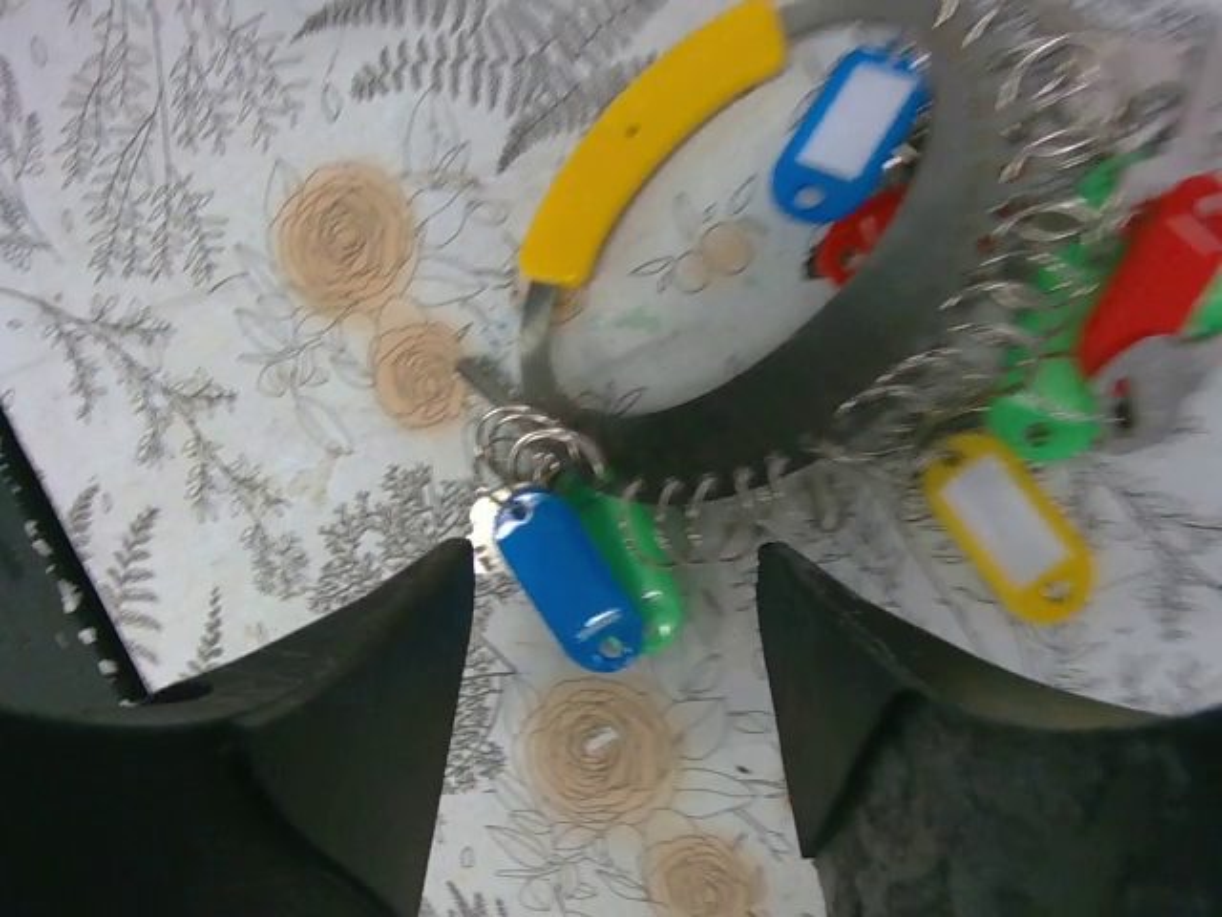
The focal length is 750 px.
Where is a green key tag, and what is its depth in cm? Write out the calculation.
Position in the image: (652, 583)
Endpoints: (597, 491), (677, 635)
Apparent span = sqrt((677 - 597)^2 + (635 - 491)^2) = 165 px
True span: about 3.8 cm
Depth = focal length * true span / apparent span = 750 * 3.8 / 165 = 17.3 cm
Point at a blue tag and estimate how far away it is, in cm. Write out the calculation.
Position in the image: (569, 583)
Endpoints: (514, 497), (625, 668)
Apparent span = sqrt((625 - 514)^2 + (668 - 497)^2) = 204 px
True span: about 4.8 cm
Depth = focal length * true span / apparent span = 750 * 4.8 / 204 = 17.6 cm
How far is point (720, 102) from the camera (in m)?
0.169
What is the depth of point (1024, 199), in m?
0.158
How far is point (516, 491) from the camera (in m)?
0.178
